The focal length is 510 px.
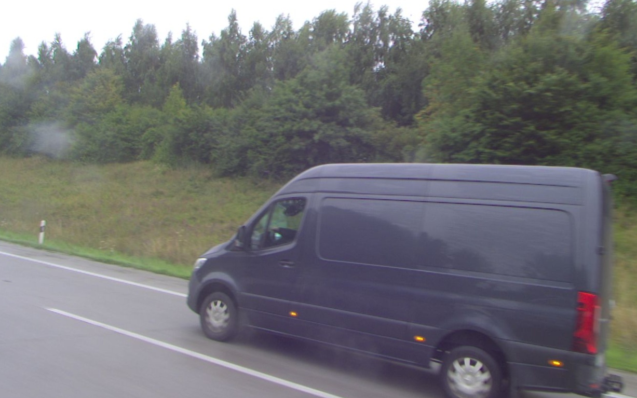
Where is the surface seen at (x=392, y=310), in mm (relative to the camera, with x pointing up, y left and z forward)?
(-1234, -859, 5791)

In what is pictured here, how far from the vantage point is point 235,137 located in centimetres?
3214

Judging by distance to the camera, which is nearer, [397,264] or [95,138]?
[397,264]

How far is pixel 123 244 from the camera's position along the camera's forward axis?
22.4 m

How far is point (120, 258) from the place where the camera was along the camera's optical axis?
63.1 ft

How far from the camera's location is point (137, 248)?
22.6 meters

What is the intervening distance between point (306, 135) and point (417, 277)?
80.4ft

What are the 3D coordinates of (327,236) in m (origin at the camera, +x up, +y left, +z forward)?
(-0.49, -0.13, 6.90)

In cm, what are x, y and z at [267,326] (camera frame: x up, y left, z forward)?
(-165, 68, 675)

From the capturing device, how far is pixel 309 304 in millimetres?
6396

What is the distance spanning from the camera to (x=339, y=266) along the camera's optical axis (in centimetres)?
622

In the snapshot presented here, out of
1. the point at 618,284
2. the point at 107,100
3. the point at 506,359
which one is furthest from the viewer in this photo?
the point at 107,100

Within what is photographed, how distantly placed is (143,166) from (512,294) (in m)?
35.9

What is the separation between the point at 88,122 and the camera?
44796 mm

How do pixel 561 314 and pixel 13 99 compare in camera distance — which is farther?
pixel 13 99

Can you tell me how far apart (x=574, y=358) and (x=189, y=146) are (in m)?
33.5

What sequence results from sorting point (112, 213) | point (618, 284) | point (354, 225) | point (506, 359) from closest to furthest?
point (618, 284) < point (506, 359) < point (354, 225) < point (112, 213)

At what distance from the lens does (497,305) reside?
17.1 ft

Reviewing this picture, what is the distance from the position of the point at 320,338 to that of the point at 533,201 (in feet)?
9.59

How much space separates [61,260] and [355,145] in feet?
56.3

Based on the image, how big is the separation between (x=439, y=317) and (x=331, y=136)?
23.6m

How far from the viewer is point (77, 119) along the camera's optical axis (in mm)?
44124

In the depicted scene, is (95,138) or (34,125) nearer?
(95,138)
